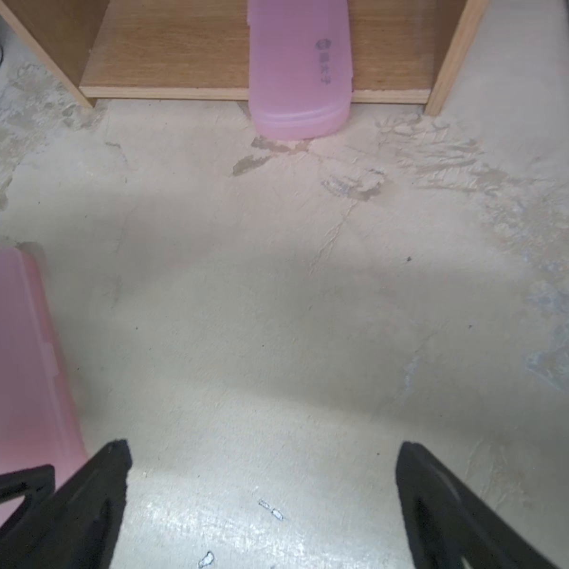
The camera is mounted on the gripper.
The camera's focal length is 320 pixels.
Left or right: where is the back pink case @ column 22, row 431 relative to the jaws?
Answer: left
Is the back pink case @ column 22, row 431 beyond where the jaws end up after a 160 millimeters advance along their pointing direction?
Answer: no
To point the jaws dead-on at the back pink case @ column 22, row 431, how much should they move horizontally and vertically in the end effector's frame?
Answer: left 172 millimeters / down 102 millimeters
